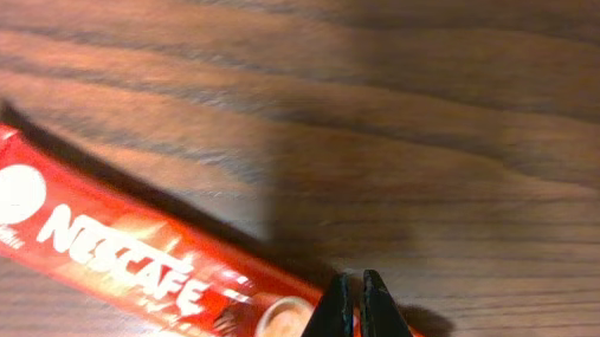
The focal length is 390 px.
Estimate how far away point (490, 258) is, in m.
0.122
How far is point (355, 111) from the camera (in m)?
0.119
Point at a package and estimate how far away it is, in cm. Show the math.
Location: (56, 220)
Endpoints: (99, 296), (146, 206)
Apparent size = √((146 − 99)² + (296 − 206)²) = 102 px
True size ≈ 2.9 cm
Depth = focal length × true size / apparent size = 390 × 2.9 / 102 = 11.1 cm
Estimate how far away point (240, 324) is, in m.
0.113
